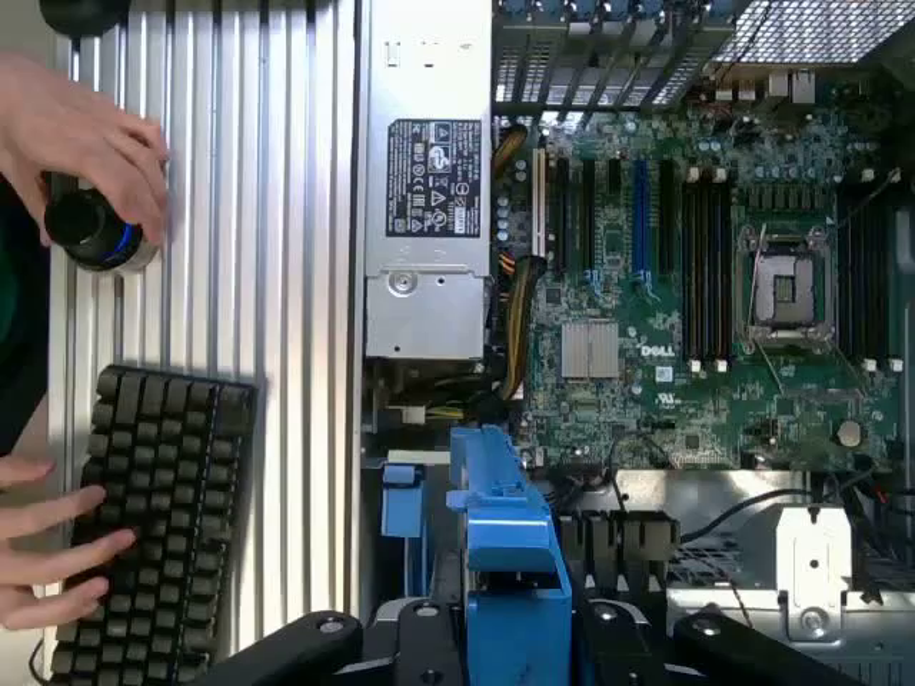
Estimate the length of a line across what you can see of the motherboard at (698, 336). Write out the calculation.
Actual span: about 28.2 cm
Edges: (693, 109), (701, 466)
Span in the image = sqrt((701 - 693)^2 + (466 - 109)^2) = 357 px
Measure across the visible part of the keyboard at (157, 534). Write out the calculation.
Actual span: about 11.8 cm
Edges: (76, 521), (229, 546)
Span in the image = sqrt((229 - 76)^2 + (546 - 521)^2) = 155 px
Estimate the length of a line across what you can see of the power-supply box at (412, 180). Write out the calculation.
Actual span: about 6.5 cm
Edges: (366, 180), (489, 180)
Span in the image = 489 - 366 = 123 px
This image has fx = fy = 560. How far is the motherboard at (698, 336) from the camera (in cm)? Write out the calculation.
Depth = focal length * actual span / span in the image = 560 * 28.2 / 357 = 44.2 cm
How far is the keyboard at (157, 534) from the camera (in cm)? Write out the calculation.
Depth = focal length * actual span / span in the image = 560 * 11.8 / 155 = 42.6 cm
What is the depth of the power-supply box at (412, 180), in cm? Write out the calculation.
Depth = focal length * actual span / span in the image = 560 * 6.5 / 123 = 29.6 cm
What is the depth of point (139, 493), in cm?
42.8
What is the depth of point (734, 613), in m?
0.351
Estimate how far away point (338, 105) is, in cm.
47.0
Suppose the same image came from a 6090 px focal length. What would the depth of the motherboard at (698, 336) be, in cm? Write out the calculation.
Depth = focal length * actual span / span in the image = 6090 * 28.2 / 357 = 481.1 cm
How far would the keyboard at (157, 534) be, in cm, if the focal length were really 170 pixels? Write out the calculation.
Depth = focal length * actual span / span in the image = 170 * 11.8 / 155 = 12.9 cm
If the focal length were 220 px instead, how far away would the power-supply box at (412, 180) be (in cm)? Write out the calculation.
Depth = focal length * actual span / span in the image = 220 * 6.5 / 123 = 11.6 cm
